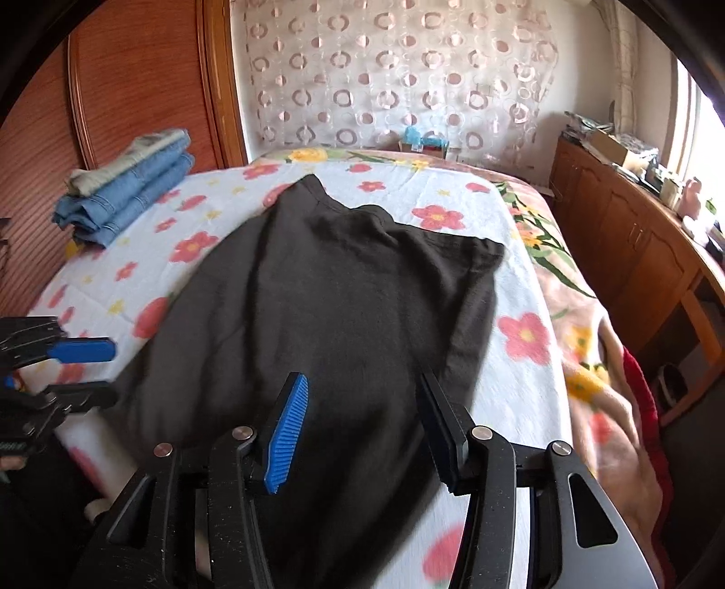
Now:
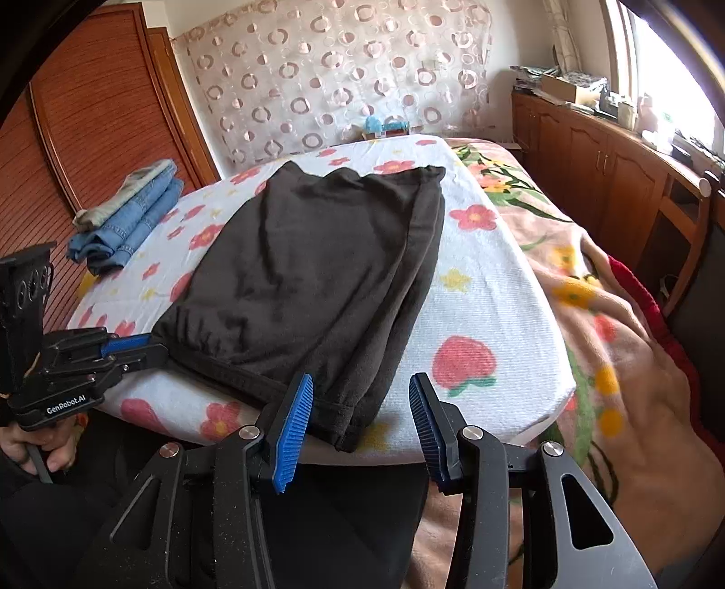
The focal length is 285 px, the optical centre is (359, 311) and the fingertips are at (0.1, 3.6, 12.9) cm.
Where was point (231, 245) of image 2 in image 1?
[210, 290]
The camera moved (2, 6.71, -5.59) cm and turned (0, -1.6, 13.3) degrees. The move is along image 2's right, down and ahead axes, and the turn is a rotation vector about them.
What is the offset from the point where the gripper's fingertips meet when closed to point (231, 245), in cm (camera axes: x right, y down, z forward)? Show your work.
Same point in image 1: (210, 290)
Lens distortion: too large to triangulate
Depth ≈ 23.7 cm
Right of the camera ≈ -11.8 cm
Down from the camera ≈ -6.1 cm
Offset = (right, down, depth) - fingertips = (-11.8, -6.1, 23.7) - (0.1, 3.6, 12.9) = (-11.9, -9.7, 10.8) cm
Would the fingertips close on that exact spot? no
